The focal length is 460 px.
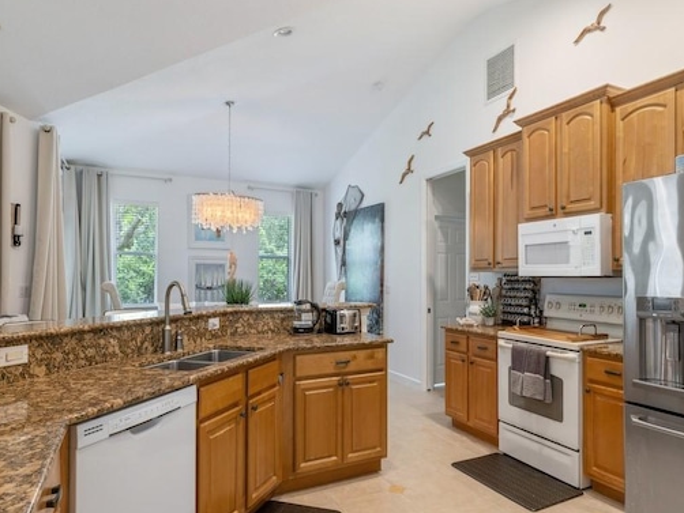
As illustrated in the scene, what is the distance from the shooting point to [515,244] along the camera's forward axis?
368 cm

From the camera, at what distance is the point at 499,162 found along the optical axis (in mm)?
3934

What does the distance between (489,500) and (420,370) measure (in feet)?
8.41

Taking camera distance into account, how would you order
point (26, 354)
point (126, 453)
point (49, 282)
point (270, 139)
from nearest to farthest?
point (126, 453) < point (26, 354) < point (49, 282) < point (270, 139)

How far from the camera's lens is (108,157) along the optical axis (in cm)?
626

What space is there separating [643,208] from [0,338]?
2876mm

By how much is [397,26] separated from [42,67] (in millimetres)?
2892

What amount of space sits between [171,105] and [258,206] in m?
1.37

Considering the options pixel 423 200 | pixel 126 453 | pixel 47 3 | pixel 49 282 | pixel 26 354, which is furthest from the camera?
pixel 423 200

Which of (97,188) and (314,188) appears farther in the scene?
(314,188)

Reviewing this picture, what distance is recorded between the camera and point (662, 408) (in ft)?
6.83

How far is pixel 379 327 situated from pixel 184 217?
338 centimetres

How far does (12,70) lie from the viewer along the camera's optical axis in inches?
132

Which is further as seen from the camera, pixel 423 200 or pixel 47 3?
pixel 423 200

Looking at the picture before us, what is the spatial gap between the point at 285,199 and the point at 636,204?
6.24 m

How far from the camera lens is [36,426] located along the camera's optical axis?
1.36 m

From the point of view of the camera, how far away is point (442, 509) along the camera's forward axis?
259 centimetres

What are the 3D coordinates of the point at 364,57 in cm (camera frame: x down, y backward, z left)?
(-203, -481, -24)

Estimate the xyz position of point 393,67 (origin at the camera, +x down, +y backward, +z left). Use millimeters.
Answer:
(-2064, -5116, -570)

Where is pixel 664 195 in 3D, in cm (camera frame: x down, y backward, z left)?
(-29, -212, -154)

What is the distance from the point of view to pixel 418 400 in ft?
15.8

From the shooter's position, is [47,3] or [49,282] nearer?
[47,3]

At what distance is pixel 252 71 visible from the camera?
4.65m
